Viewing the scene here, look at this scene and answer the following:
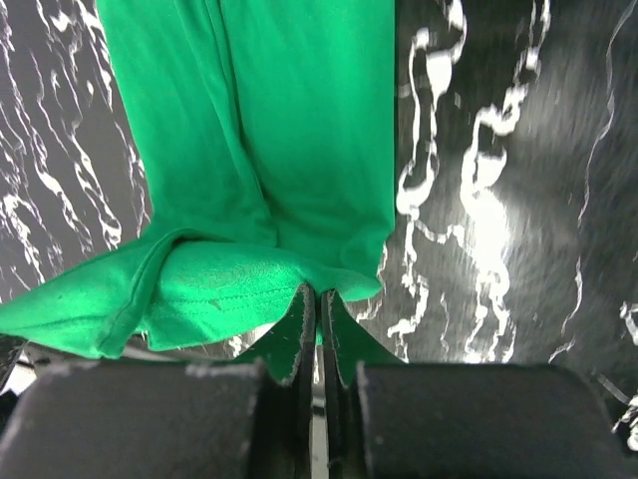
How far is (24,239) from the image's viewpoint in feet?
1.419

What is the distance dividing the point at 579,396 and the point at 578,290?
245mm

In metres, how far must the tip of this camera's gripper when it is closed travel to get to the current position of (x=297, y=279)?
0.010

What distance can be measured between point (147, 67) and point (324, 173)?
0.147 metres

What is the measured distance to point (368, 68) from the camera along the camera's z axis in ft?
0.725

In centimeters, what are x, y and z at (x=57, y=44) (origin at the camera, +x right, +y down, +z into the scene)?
(-20.9, -15.6, 30.3)

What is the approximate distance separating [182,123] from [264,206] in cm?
8.5

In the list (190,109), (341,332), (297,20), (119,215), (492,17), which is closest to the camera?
(341,332)

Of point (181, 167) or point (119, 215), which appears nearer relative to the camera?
point (181, 167)

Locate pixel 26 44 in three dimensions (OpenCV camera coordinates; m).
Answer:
(-0.241, -0.162, 0.314)

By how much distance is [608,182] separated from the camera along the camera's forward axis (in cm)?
20.7

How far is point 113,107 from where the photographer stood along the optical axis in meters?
0.308

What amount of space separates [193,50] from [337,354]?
0.771ft

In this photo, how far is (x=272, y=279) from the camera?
0.157m

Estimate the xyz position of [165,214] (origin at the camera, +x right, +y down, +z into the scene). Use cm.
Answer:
(-12.8, -2.4, 31.8)

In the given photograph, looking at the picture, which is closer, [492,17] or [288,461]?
[288,461]

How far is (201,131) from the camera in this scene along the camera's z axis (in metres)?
0.280

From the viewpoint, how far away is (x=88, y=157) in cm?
34.2

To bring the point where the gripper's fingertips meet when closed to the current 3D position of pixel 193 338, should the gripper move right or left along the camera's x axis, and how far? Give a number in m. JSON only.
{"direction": "left", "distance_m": 0.058}

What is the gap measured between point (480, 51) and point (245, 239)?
188 mm

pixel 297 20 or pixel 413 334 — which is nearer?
pixel 297 20

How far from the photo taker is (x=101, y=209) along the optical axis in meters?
0.364

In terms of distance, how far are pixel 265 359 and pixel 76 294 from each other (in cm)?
15.3

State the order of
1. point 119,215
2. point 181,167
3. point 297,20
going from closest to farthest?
1. point 297,20
2. point 181,167
3. point 119,215

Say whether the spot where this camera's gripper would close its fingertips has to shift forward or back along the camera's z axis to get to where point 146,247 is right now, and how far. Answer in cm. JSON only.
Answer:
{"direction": "forward", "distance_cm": 3.8}

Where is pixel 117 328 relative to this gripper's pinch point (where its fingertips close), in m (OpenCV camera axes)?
(-0.094, 0.020, 0.030)

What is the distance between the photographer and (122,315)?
17.9 cm
